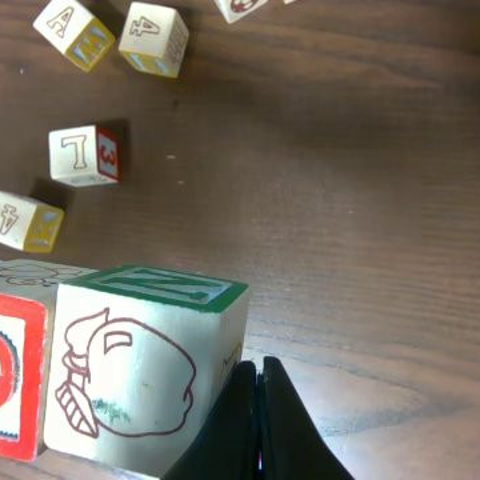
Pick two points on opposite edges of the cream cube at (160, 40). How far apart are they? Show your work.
Actual span ≈ 3.6 cm
Endpoints: (124, 31), (185, 47)
Span in the image = √((185 - 124)² + (47 - 31)²) = 63 px
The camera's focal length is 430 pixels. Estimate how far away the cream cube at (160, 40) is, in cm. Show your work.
Distance from the camera = focal length · actual span / span in the image = 430 · 3.6 / 63 = 24.6 cm
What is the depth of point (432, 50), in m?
0.25
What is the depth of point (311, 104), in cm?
26.0
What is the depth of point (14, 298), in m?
0.07
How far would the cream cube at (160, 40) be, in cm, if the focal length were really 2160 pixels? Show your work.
Distance from the camera = focal length · actual span / span in the image = 2160 · 3.6 / 63 = 123.4 cm
